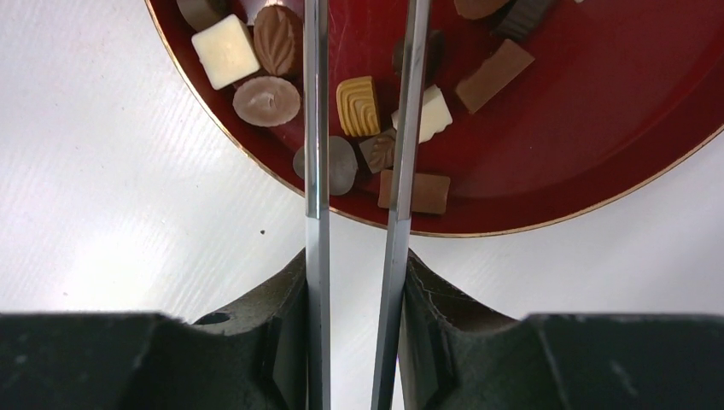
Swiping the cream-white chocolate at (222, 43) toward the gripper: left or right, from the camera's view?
right
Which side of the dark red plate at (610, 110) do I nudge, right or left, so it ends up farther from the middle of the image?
left
